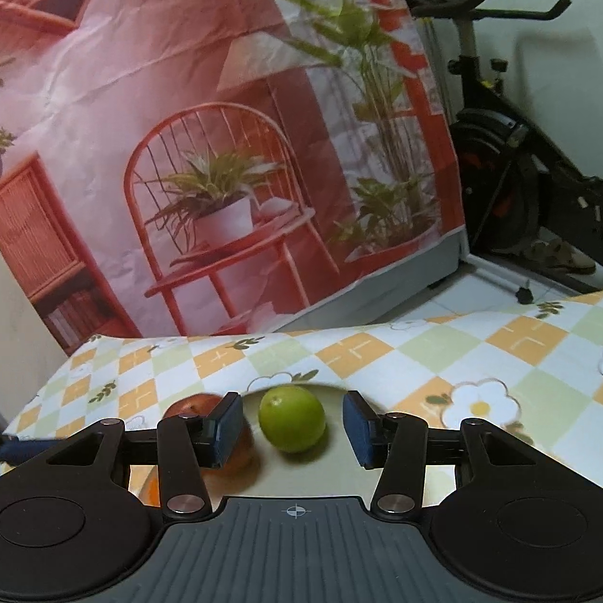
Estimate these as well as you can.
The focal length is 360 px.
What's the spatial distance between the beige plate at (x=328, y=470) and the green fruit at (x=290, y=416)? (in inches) approximately 1.7 inches
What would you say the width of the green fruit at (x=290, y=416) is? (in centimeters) approximately 4.4 centimeters
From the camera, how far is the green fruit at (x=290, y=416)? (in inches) approximately 8.8 inches
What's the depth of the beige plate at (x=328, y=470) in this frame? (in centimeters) approximately 21.7 centimeters
